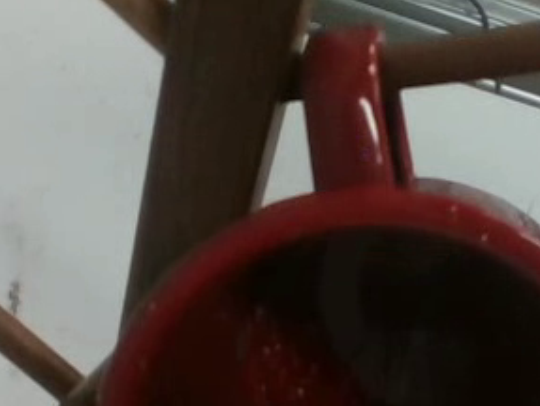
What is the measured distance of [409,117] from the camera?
68.8 centimetres

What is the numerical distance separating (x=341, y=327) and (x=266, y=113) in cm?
5.7

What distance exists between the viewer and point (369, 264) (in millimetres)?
234

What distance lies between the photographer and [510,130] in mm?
700

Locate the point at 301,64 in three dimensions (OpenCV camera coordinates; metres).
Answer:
(0.006, -0.026, 0.212)

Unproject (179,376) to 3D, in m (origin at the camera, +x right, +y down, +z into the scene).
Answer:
(-0.017, 0.033, 0.218)

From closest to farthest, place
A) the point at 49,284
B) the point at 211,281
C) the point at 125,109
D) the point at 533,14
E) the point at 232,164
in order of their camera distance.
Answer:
the point at 211,281, the point at 232,164, the point at 49,284, the point at 125,109, the point at 533,14

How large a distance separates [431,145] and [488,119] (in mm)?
53

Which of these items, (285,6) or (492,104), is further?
(492,104)

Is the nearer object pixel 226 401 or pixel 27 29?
pixel 226 401

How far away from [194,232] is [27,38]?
465mm

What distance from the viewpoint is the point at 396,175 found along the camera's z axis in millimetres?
209

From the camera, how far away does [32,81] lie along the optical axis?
0.644 meters

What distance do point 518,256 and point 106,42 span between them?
1.751ft

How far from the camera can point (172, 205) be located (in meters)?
0.233

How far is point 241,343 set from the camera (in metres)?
0.237

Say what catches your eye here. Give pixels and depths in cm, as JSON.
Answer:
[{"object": "handle", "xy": [350, 115], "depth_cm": 20.1}]

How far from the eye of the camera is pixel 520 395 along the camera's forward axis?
0.776 ft
